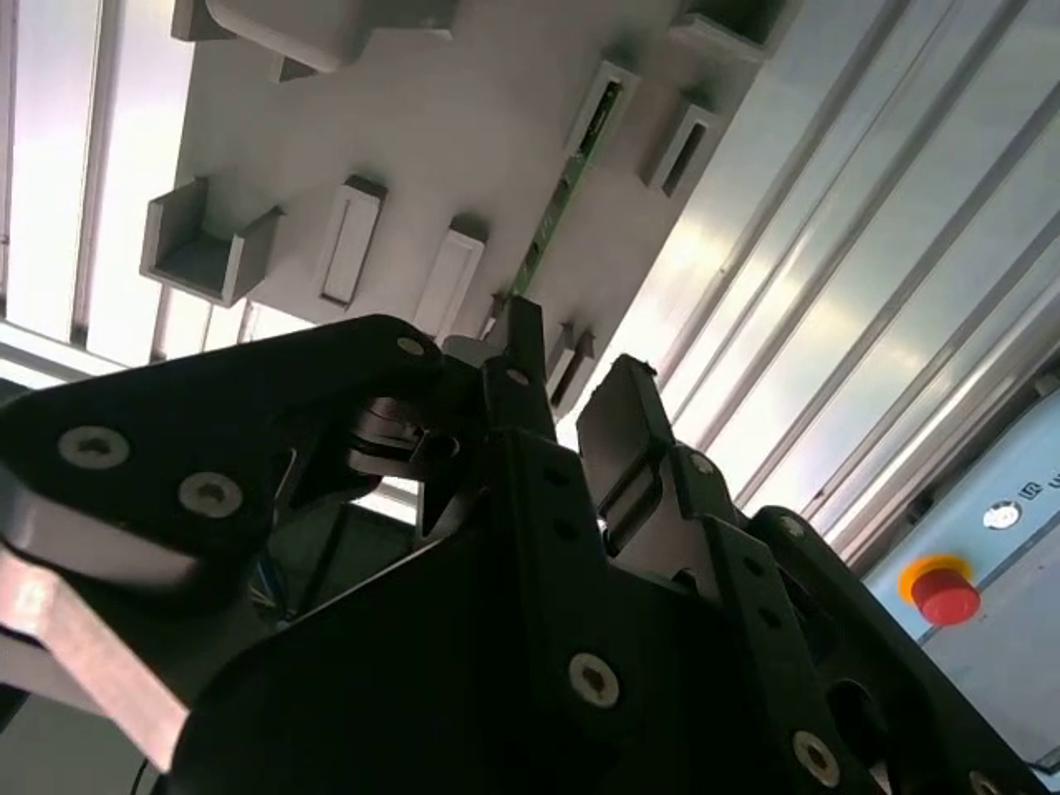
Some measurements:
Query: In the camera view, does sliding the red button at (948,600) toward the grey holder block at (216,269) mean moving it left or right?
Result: left
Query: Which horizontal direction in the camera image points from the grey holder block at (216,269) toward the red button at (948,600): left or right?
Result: right
